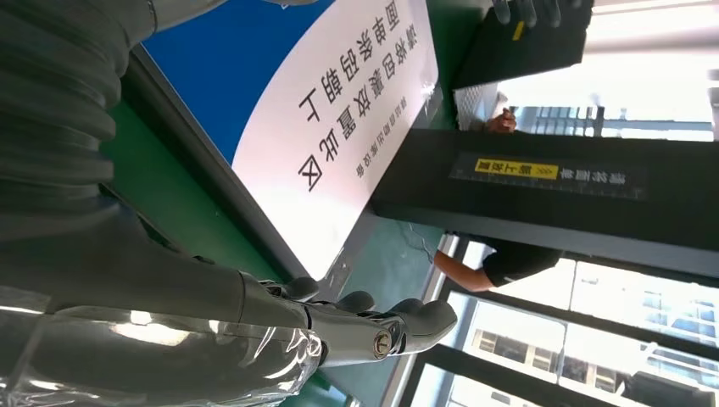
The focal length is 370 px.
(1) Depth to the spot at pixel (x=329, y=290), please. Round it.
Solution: Around 45cm.
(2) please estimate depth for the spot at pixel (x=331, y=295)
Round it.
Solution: Estimated at 46cm.
